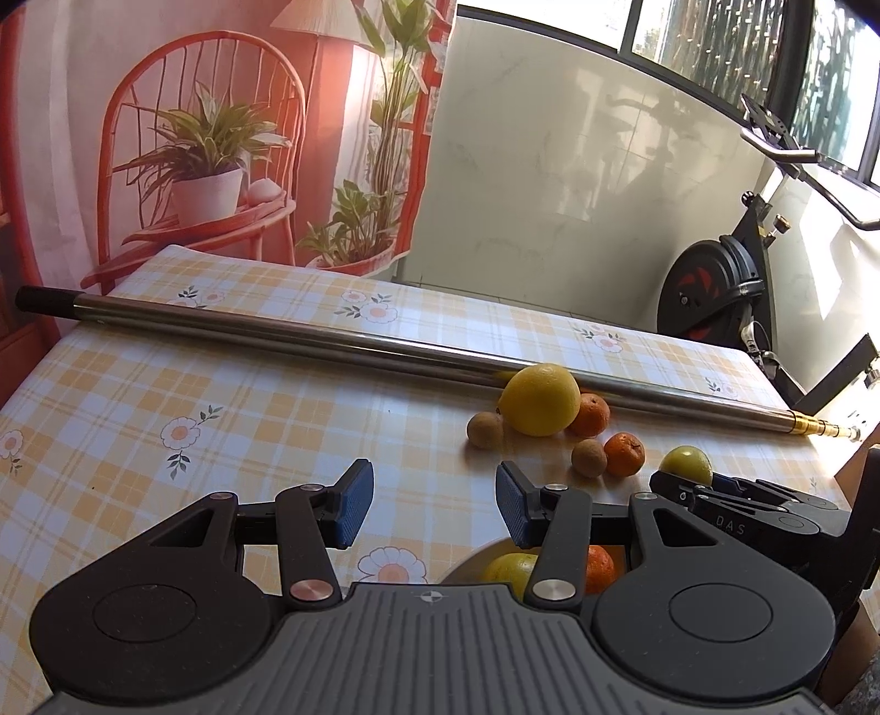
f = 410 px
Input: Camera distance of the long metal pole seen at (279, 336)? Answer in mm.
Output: 328 mm.
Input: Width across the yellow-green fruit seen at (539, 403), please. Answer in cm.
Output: 6.1 cm.
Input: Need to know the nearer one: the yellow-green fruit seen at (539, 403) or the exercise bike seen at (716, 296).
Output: The yellow-green fruit.
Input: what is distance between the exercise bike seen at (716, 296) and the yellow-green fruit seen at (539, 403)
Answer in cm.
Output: 112.3 cm.
